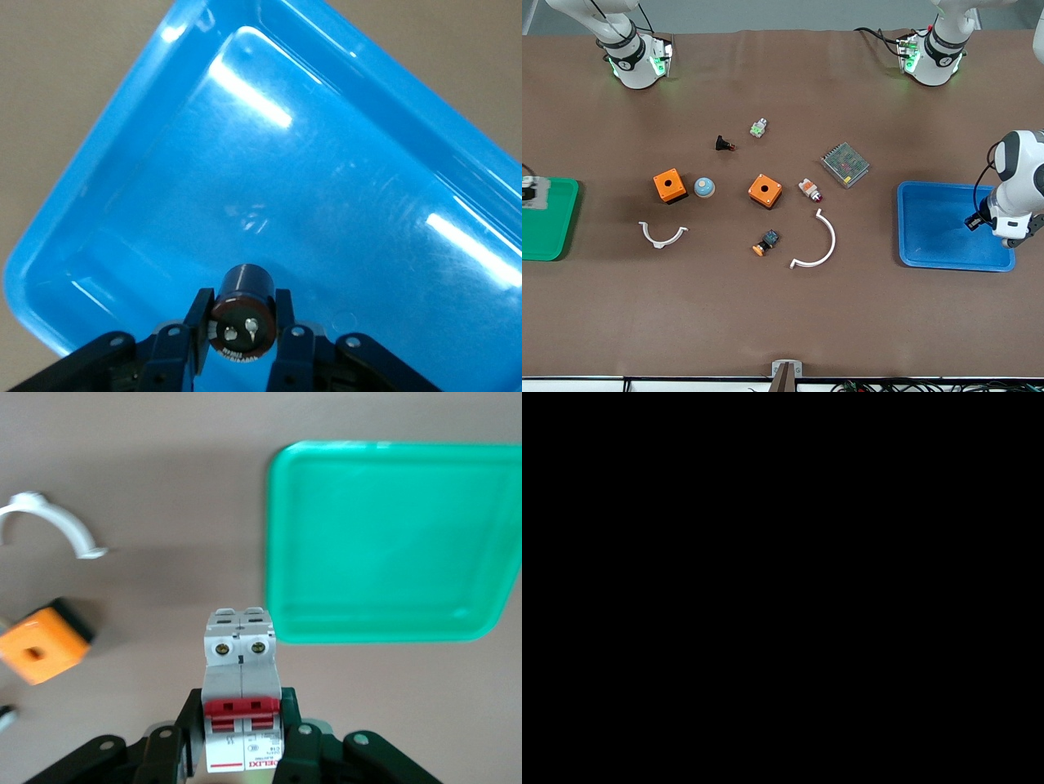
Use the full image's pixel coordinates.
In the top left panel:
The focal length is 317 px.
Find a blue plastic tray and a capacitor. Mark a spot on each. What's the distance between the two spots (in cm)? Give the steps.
Blue plastic tray: at (343, 196), depth ≈ 20.0 cm
Capacitor: at (243, 306), depth ≈ 13.0 cm
Offset in the image plane ≈ 7.4 cm
Depth offset = 20.0 − 13.0 = 7.0 cm
Total distance = √(offset in the image plane² + depth offset²) = √(7.4² + 7.0²) = 10.2 cm
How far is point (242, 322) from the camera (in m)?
0.130
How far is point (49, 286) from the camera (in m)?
0.213
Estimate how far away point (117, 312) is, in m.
0.229
